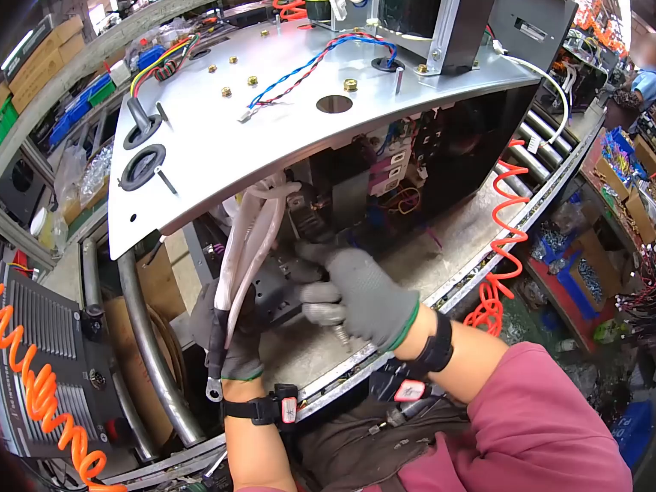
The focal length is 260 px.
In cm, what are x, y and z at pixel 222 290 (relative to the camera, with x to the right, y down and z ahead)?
(-9.8, 4.1, 22.8)

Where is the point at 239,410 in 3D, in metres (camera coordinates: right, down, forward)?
(-0.113, 0.198, 0.262)

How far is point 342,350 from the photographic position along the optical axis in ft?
1.212

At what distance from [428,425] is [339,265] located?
40.7 cm

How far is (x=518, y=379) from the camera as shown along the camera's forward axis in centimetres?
16.7

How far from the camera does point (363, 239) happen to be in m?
0.449

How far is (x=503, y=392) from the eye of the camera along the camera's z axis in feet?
0.549

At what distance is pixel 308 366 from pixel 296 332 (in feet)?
0.187

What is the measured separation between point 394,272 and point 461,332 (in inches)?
7.48

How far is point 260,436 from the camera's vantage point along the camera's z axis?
25.1cm

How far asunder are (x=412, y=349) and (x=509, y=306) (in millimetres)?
1202

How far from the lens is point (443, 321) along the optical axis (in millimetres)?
235

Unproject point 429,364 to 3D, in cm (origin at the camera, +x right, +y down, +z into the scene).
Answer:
(9.3, 11.2, 21.7)

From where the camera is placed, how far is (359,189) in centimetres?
28.3

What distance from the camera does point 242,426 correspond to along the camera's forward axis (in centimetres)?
25.3

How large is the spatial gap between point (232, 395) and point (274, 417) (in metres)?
0.063

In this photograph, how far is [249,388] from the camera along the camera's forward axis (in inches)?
10.62

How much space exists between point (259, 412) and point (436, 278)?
0.335 m
